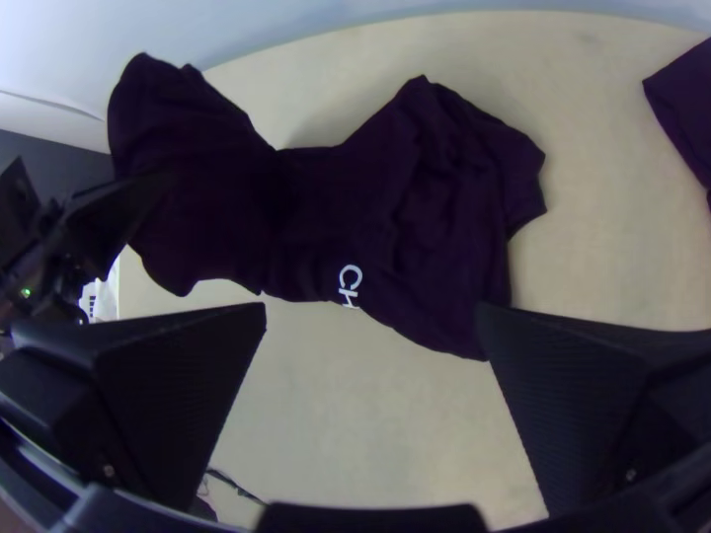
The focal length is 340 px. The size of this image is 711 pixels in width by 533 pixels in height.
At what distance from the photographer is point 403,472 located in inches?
14.21

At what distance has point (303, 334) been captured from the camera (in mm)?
419

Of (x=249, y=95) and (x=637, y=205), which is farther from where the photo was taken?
(x=249, y=95)

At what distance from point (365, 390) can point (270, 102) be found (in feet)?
1.342

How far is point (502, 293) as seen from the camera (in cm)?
29.7

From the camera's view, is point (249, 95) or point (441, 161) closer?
point (441, 161)

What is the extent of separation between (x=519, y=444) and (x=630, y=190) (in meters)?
0.284

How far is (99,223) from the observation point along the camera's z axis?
164mm

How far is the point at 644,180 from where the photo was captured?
0.762ft

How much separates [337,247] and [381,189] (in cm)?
8.2

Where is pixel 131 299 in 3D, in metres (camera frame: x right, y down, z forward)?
(-0.507, 0.090, 0.649)

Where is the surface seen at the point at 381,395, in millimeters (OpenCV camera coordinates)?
(28, 149, 372)

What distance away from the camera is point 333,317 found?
398 mm

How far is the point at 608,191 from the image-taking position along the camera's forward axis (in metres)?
0.252

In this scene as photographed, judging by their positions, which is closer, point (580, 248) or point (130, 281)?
point (580, 248)

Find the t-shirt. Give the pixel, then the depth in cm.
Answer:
[452, 226], 31.6 cm

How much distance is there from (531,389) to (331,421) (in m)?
0.379

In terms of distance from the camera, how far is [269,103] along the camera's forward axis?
439 millimetres
